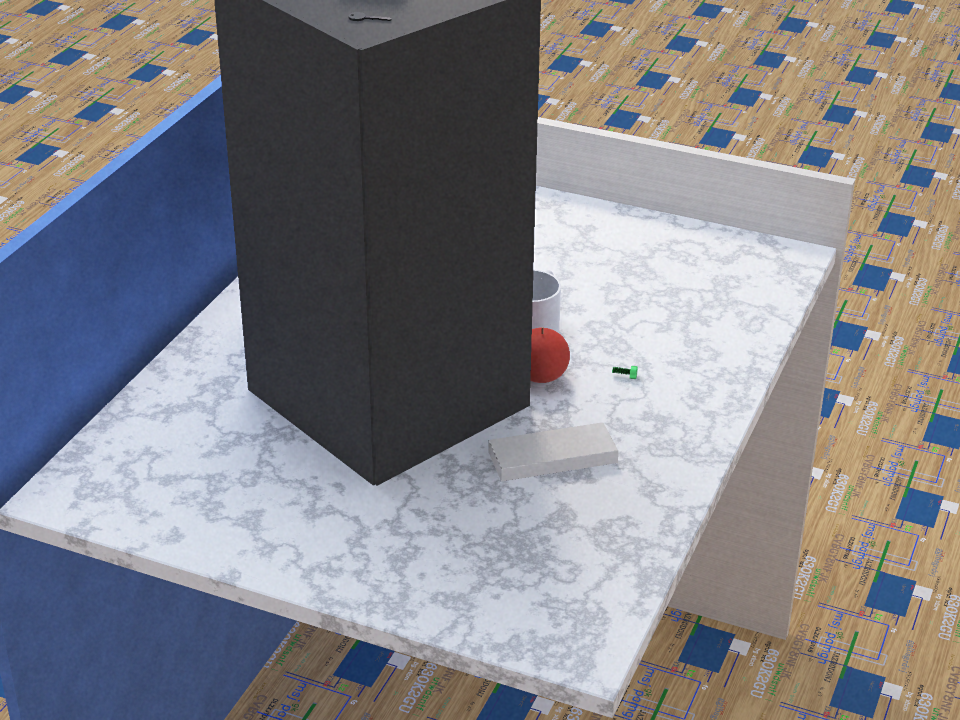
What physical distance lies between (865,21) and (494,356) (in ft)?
11.965

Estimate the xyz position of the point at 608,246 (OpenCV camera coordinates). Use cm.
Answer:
(20.4, -18.0, 274.6)

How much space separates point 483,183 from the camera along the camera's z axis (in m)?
2.128

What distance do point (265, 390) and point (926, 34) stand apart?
369.4 cm

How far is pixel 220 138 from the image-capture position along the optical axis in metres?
2.559

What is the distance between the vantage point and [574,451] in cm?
227.4

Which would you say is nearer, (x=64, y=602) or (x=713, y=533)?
(x=64, y=602)

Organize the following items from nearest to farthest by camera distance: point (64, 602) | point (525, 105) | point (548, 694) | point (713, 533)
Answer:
point (548, 694), point (525, 105), point (64, 602), point (713, 533)

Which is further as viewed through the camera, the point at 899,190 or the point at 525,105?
the point at 899,190

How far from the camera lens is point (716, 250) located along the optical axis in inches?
107.81

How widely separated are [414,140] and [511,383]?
45.2cm

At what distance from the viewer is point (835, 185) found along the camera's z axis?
268.8 centimetres

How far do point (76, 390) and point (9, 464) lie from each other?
15.7 centimetres

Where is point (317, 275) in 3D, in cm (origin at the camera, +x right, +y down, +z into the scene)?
(-20.2, -10.5, 215.1)

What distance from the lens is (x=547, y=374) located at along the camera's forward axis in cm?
240.1

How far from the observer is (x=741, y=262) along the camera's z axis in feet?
8.887

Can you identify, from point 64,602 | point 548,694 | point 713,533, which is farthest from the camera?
point 713,533

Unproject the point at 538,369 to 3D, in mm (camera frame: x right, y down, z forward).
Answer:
(81, 13, 2396)

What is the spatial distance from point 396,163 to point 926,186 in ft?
9.711

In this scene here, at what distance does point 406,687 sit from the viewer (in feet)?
10.230

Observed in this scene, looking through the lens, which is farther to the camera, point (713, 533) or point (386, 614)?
point (713, 533)

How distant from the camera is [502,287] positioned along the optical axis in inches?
88.21

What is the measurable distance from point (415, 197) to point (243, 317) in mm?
402
